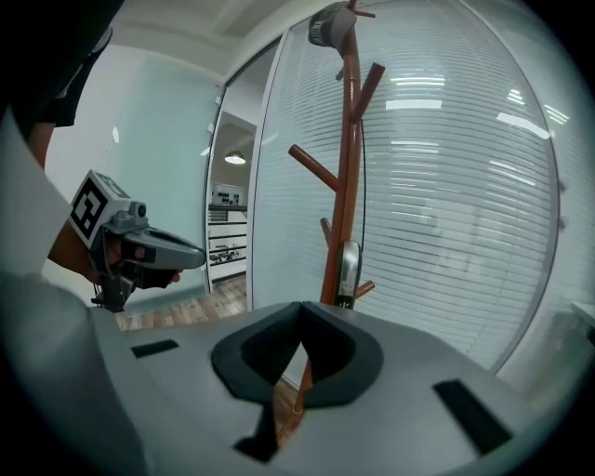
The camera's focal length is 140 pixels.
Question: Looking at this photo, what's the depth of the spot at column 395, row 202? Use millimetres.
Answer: About 299 millimetres.

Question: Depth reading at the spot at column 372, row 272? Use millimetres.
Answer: It's about 344 millimetres away.

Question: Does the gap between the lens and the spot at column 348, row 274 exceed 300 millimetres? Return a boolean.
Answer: false

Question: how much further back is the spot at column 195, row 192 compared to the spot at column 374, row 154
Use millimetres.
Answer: 701 millimetres behind.

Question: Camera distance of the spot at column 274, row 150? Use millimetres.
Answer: About 529 millimetres.

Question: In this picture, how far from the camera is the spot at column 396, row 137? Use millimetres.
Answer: 274 millimetres or so.

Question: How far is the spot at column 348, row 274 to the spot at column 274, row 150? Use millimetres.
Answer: Approximately 564 millimetres.

